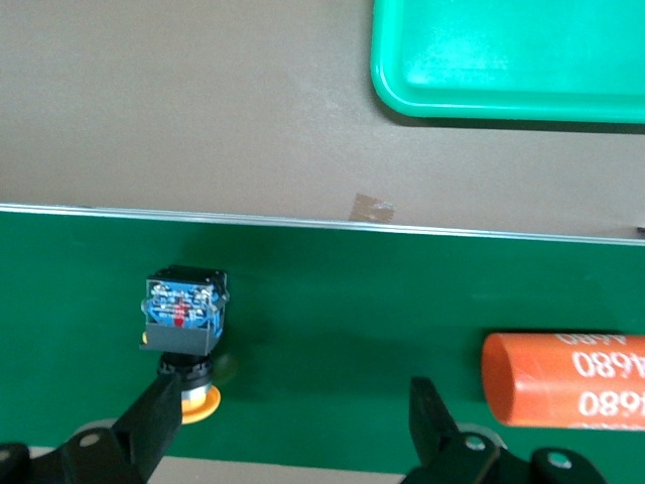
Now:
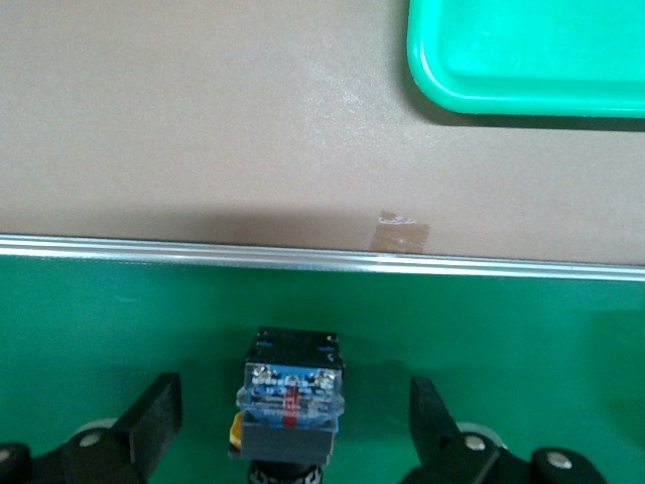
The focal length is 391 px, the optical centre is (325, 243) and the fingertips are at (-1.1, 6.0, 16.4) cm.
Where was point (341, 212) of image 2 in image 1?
[325, 193]
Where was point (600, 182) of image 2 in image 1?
[532, 171]
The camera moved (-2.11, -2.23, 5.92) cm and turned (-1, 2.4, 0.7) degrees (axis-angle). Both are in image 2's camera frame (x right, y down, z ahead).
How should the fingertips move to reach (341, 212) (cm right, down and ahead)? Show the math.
Same point in image 1: (325, 193)
Lens distortion: small
Corrected for the turn = (325, 193) rotated by (1, -2.4, -0.7) degrees = (308, 186)
Parallax in x = 308 - 341 = -33 px
Pixels from centre = 308 - 325 = -17 px
Depth = (focal length * move right - pixels from centre * move ahead) / parallax = (391 * (-2.11) - (-17) * 5.92) / (-33) = (-825.01 - (-100.64)) / (-33) = -724.37 / (-33) = 22.0 cm
Right of the camera = (x - centre x) * depth / focal length = (341 - 325) * 22.0 / 391 = 0.9 cm
Down from the camera = (y - centre y) * depth / focal length = (212 - 243) * 22.0 / 391 = -1.7 cm
Offset = (right, down, depth) - fingertips = (0.9, -1.7, 22.0) - (-1.1, 6.0, 16.4) = (2.0, -7.7, 5.6) cm
Between the fingers? no
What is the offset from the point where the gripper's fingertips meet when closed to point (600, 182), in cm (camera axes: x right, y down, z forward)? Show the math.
Same point in image 1: (532, 171)
Lens distortion: small
Corrected for the turn = (532, 171) rotated by (1, -2.4, -0.7) degrees = (511, 163)
Parallax in x = 511 - 600 = -89 px
Pixels from centre = 511 - 325 = 186 px
Depth = (focal length * move right - pixels from centre * move ahead) / parallax = (391 * (-2.11) - 186 * 5.92) / (-89) = (-825.01 - 1101.12) / (-89) = -1926.13 / (-89) = 21.6 cm
Right of the camera ~ 15.4 cm
Down from the camera ~ -3.5 cm
Offset = (right, down, depth) - fingertips = (15.4, -3.5, 21.6) - (-1.1, 6.0, 16.4) = (16.5, -9.5, 5.2) cm
Between the fingers? no
